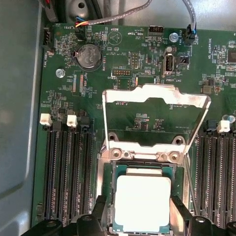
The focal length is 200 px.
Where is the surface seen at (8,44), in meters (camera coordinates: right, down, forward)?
(-0.070, -0.047, 0.127)

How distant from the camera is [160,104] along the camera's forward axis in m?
0.161

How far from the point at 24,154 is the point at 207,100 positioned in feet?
0.446

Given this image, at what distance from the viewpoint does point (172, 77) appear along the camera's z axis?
0.162 m

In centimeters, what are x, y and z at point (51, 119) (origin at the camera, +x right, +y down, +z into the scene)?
(-5.6, 0.1, 16.6)

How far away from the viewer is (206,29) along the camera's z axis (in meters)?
0.163

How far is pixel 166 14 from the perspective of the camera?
179mm

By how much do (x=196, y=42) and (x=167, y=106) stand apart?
0.060 metres

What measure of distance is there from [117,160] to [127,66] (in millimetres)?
78

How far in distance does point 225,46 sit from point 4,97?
174mm

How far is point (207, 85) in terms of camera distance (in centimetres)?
16.0

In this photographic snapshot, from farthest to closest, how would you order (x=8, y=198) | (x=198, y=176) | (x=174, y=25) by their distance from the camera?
(x=174, y=25) > (x=198, y=176) > (x=8, y=198)

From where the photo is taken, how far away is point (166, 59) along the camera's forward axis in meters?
0.152

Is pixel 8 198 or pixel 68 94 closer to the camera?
pixel 8 198

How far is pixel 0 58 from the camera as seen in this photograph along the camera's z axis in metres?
0.120

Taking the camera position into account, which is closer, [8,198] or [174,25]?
[8,198]

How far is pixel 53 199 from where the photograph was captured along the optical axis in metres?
0.160

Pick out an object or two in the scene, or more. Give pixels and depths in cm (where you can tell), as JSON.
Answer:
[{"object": "cpu cover", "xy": [155, 96]}, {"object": "round coin battery", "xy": [87, 55], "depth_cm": 16.1}]
